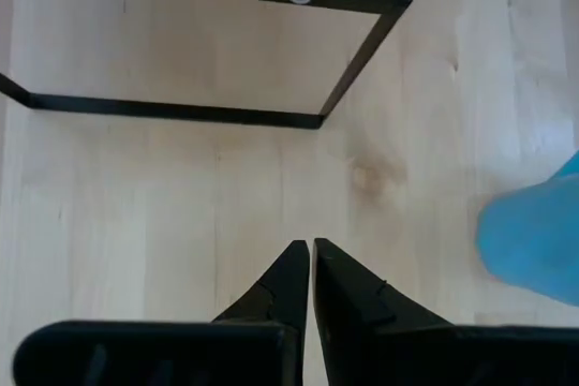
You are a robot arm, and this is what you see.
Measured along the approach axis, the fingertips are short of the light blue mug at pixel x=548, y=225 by 7.8 centimetres.
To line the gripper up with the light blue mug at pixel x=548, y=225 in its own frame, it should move 14.0 centimetres to the right and 2.5 centimetres down.
